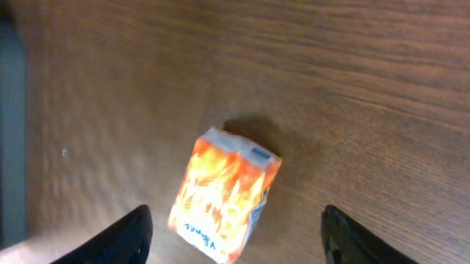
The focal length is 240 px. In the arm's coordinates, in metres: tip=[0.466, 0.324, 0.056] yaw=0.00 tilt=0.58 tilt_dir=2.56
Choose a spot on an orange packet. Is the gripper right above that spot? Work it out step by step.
Orange packet: at (232, 169)
Spot straight below the gripper: (273, 183)
Gap right in the image ~ -0.022 m
Gap up in the image ~ 0.008 m
Image right, in the arm's axes = (cos(yaw), sin(yaw)) = (cos(0.00), sin(0.00)) = (1.000, 0.000)
Image up, in the arm's axes = (-sin(yaw), cos(yaw)) = (0.000, 1.000)
Move = gap right * image right + gap up * image up = -0.022 * (1.000, 0.000) + 0.008 * (0.000, 1.000) = (-0.022, 0.008) m
Target = tip + move = (0.466, 0.324) + (-0.022, 0.008) = (0.444, 0.332) m
Distance to move = sqrt((-0.022)**2 + 0.008**2) = 0.023 m
Lined up (within 0.02 m)? 0.023 >= 0.02, so no
